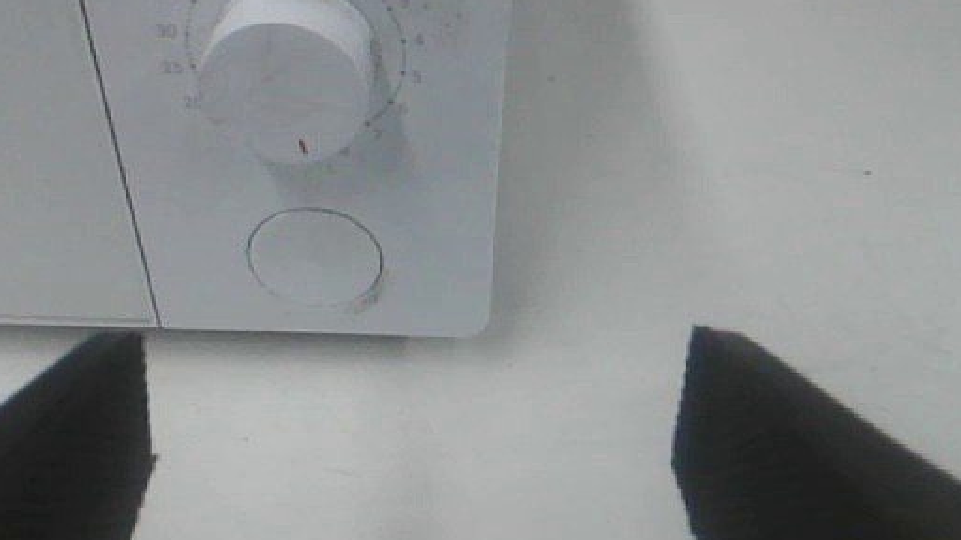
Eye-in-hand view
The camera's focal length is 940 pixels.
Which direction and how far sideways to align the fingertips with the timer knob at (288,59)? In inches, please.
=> left 0.9
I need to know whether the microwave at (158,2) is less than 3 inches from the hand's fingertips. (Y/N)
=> N
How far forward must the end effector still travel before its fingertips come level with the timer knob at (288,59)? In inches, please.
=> 3.4
